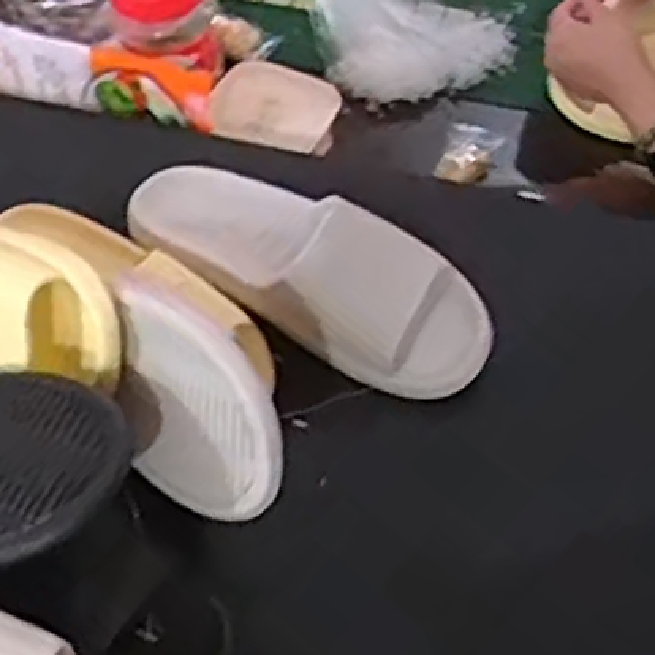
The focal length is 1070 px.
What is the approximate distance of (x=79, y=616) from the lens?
60.4 centimetres

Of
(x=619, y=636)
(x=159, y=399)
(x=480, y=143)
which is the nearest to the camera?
(x=159, y=399)

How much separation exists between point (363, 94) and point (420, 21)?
106 millimetres

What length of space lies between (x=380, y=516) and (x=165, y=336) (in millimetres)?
208

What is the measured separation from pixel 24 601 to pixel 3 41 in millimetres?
507

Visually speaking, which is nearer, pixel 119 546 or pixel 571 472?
pixel 119 546

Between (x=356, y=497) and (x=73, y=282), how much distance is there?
23.6 cm

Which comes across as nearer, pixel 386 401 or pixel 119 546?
pixel 119 546

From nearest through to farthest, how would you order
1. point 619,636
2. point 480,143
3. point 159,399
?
point 159,399
point 619,636
point 480,143

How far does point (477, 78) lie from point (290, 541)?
0.56 metres

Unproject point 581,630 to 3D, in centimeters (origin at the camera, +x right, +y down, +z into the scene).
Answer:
(16.0, 19.0, 68.6)

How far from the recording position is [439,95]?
41.16 inches

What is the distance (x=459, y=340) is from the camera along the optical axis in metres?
0.73

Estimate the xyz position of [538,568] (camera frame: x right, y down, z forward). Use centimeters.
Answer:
(13.6, 15.5, 70.1)

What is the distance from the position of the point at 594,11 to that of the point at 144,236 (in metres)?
0.48

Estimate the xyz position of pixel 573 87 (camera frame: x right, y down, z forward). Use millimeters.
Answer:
(229, -224, 989)

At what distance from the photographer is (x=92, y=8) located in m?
1.03

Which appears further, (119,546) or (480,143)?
(480,143)

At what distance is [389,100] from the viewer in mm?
1052

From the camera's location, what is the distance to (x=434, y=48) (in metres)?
1.05

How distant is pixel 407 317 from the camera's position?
0.72m

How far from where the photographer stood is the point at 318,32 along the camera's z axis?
1110mm

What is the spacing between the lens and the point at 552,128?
3.360 feet
